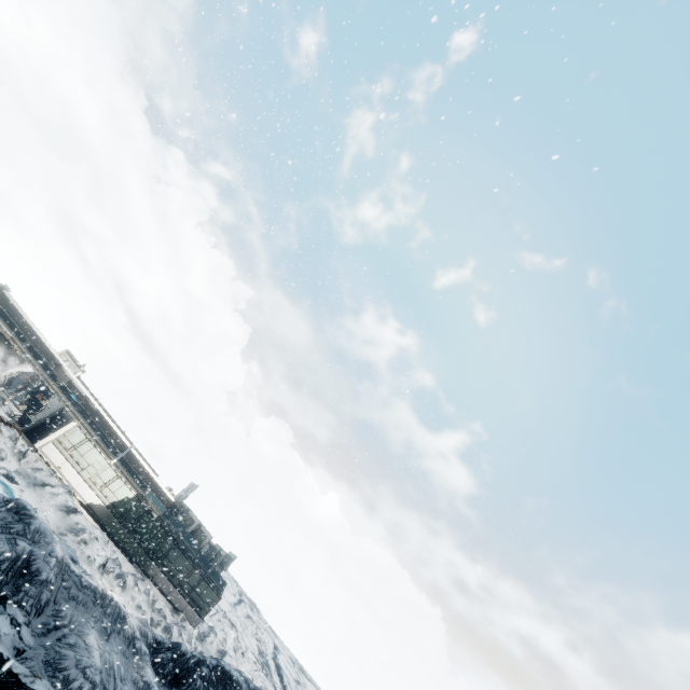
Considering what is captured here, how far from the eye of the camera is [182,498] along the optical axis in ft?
111

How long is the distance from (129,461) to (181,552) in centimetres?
850

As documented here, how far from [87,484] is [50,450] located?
3.57m

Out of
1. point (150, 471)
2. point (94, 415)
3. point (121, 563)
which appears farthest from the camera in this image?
point (150, 471)

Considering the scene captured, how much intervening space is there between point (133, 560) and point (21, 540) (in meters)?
17.8

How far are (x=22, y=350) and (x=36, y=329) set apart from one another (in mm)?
3594

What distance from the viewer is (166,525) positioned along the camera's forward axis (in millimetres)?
27078

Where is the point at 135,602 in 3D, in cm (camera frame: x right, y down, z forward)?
(-1330, 1630, 2188)

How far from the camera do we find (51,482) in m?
22.2

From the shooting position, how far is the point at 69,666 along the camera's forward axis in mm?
9953

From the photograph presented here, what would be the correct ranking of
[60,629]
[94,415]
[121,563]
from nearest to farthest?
[60,629] → [121,563] → [94,415]

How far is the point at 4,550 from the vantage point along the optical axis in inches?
428

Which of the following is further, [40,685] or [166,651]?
[166,651]

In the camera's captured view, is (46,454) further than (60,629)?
Yes

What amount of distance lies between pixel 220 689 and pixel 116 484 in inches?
626

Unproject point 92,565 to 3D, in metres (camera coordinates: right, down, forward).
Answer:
(-14.70, 12.82, 20.06)

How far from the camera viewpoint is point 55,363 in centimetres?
2778

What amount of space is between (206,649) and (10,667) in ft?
89.7

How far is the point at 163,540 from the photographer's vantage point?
89.1ft

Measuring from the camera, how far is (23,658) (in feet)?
31.0

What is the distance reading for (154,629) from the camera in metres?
22.1

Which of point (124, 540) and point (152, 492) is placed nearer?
point (124, 540)

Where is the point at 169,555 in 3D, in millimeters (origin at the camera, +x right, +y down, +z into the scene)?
(-13798, 16600, 27172)
